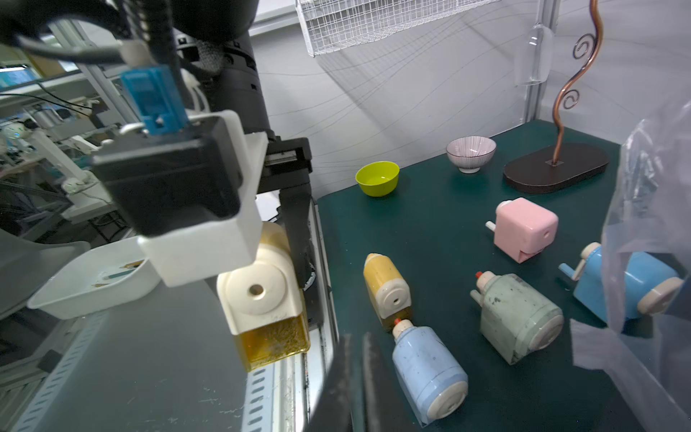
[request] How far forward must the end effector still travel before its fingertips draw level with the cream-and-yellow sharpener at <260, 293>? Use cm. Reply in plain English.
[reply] The forward distance from the fingertips along the gripper's axis to the cream-and-yellow sharpener at <260, 293> is 4.9 cm.
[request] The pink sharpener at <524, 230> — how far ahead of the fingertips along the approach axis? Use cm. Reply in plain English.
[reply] In the gripper's forward direction, the gap from the tips to the pink sharpener at <524, 230> measures 25.7 cm.
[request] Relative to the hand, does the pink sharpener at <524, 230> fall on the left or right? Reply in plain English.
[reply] In this image, the pink sharpener at <524, 230> sits on the gripper's right.
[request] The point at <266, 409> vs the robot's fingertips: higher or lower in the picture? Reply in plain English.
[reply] In the picture, the point at <266, 409> appears lower than the robot's fingertips.
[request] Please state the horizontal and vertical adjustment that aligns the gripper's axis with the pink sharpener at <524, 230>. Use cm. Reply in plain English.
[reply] The in-plane displacement from the gripper axis to the pink sharpener at <524, 230> amounts to 25.4 cm right and 10.1 cm down.
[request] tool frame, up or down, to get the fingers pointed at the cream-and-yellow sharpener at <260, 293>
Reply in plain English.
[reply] In the gripper's own frame, pointing straight at the cream-and-yellow sharpener at <260, 293> requires the gripper to move down.
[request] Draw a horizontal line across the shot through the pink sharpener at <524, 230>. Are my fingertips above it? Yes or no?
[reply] No.
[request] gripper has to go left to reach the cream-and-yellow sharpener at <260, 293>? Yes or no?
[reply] yes
